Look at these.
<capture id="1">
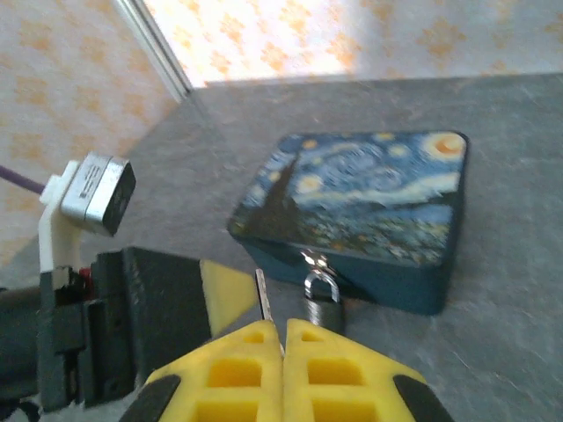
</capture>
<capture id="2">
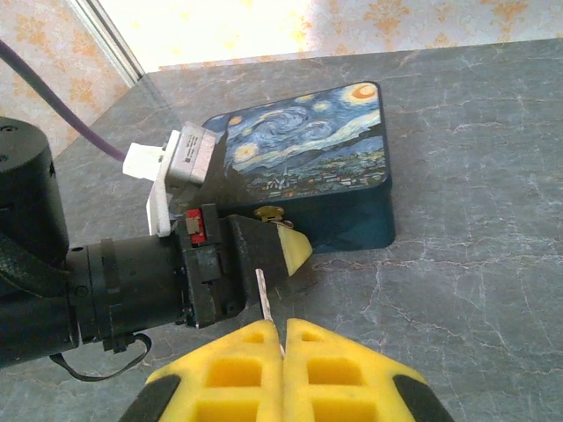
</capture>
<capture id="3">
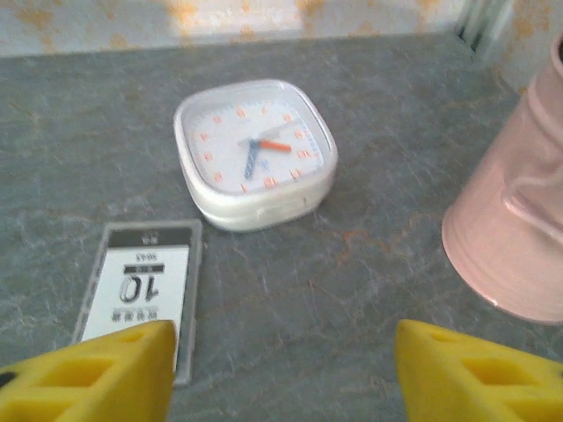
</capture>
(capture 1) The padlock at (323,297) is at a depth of 26.6 cm.
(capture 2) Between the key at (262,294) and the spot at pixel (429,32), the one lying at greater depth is the spot at pixel (429,32).
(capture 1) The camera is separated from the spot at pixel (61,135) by 63.9 cm.
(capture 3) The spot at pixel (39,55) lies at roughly 33.8 cm from the camera.
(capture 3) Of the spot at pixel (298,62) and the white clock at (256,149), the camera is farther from the spot at pixel (298,62).
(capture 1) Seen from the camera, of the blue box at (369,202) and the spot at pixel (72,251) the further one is the blue box at (369,202).
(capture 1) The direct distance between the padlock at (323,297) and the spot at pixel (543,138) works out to 26.7 cm.
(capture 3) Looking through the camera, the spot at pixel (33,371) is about 6.5 cm away.
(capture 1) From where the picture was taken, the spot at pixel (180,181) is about 51.2 cm away.
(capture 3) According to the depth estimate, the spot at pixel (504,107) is 30.8 cm from the camera.
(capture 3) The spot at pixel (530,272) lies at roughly 16.1 cm from the camera.
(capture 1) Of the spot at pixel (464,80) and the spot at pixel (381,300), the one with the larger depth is the spot at pixel (464,80).
